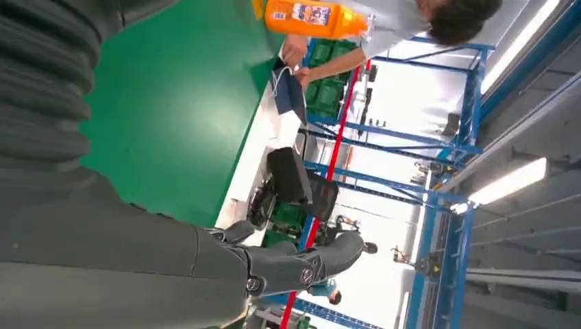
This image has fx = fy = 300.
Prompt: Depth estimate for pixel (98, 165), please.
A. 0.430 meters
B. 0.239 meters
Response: A

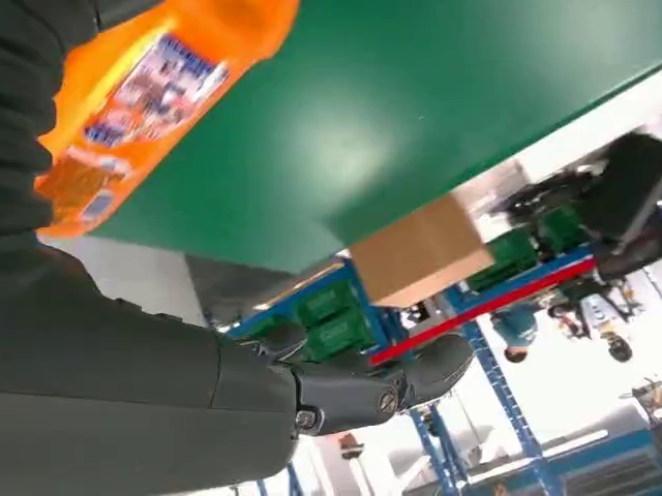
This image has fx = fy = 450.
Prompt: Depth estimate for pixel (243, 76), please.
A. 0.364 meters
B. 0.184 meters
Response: A

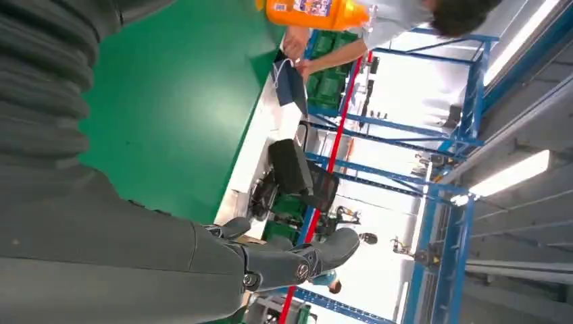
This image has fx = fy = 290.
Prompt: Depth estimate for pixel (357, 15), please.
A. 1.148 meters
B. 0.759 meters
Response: B

